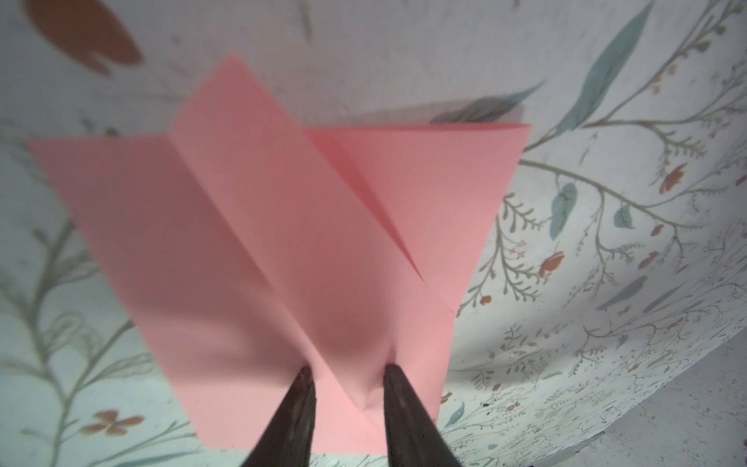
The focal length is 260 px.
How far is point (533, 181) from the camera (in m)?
0.078
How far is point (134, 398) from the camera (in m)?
0.076
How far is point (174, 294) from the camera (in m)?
0.061
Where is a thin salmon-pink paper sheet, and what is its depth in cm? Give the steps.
Location: (309, 281)
Edges: (73, 218), (457, 308)
Size in pixels = sqrt((457 - 73)**2 + (308 - 218)**2) = 394 px
Physical size ~ 10.7 cm
Distance = focal length * physical size / size in pixels = 260 * 10.7 / 394 = 7.1 cm
